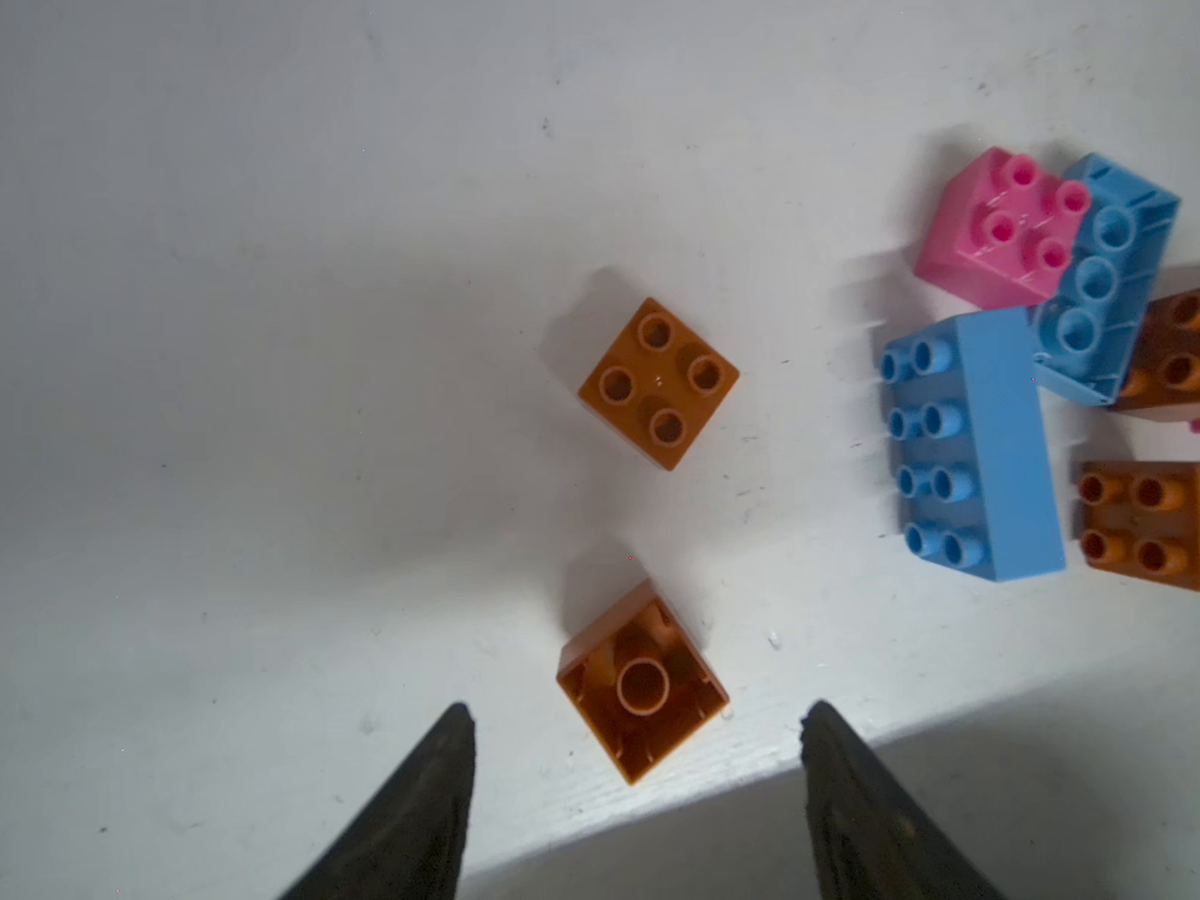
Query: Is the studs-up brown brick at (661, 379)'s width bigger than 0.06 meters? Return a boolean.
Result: false
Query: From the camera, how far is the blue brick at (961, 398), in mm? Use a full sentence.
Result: The blue brick at (961, 398) lies at roughly 128 millimeters from the camera.
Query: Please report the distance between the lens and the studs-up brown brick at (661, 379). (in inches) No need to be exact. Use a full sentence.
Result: The depth of the studs-up brown brick at (661, 379) is 5 inches.
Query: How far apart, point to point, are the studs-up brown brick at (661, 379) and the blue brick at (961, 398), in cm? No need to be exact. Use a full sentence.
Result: The blue brick at (961, 398) lies at a distance from the studs-up brown brick at (661, 379) of about 8 centimeters.
